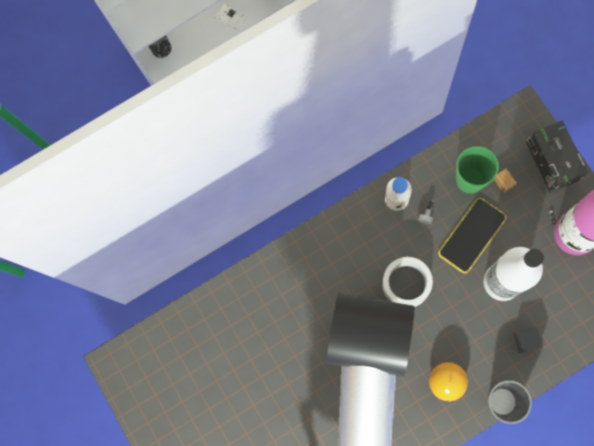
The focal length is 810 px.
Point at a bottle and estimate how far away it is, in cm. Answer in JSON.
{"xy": [397, 193], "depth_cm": 158.2}
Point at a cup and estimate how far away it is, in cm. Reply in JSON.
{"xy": [510, 401], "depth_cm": 158.5}
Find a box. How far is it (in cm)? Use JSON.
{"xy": [556, 156], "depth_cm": 161.1}
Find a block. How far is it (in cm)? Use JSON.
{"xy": [505, 180], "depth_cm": 165.5}
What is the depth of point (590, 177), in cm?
166.8
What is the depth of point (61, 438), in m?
2.34
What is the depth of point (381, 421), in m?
1.17
